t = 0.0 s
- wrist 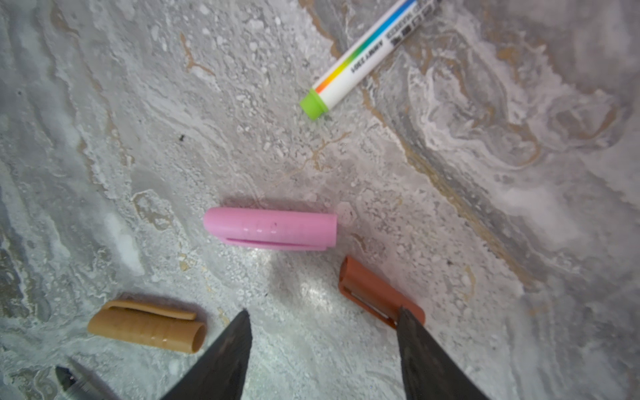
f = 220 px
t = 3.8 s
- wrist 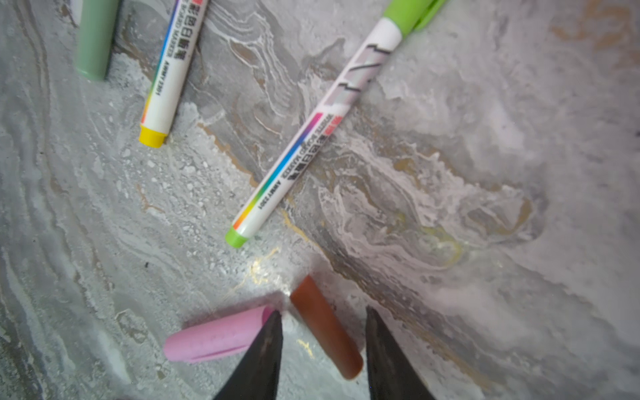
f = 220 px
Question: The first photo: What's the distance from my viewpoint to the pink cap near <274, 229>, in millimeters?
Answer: 95

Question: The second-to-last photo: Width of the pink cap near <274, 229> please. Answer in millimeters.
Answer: 17

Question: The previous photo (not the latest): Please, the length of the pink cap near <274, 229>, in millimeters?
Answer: 58

